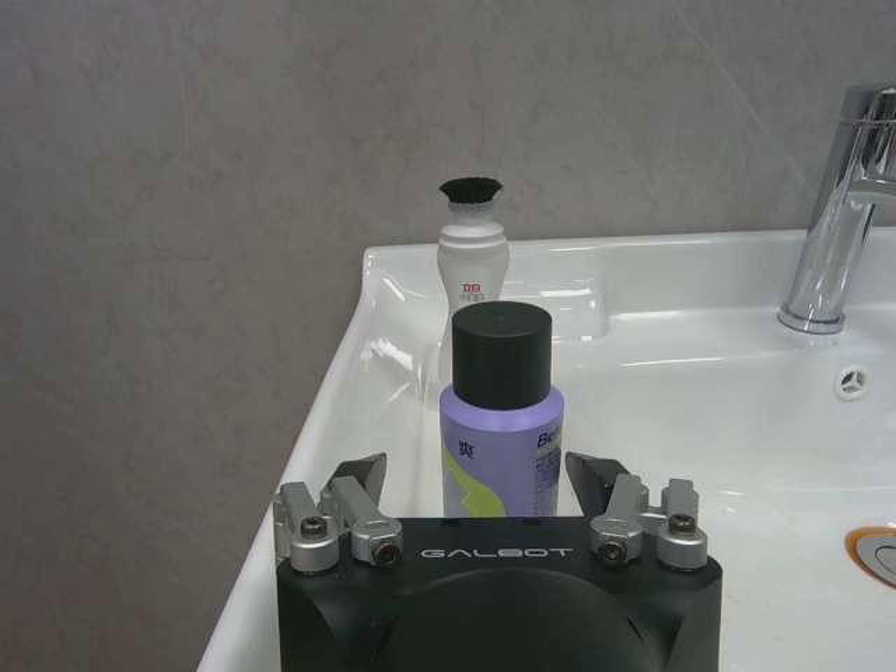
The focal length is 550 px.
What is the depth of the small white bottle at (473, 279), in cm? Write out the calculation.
True size ~ 3.6 cm
Edges: (443, 279), (503, 279)
Apparent size = 503 - 443 = 60 px
Distance from the camera = focal length * true size / apparent size = 550 * 3.6 / 60 = 33.0 cm
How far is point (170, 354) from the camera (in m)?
0.566
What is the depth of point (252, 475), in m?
0.625
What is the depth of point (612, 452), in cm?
43.4
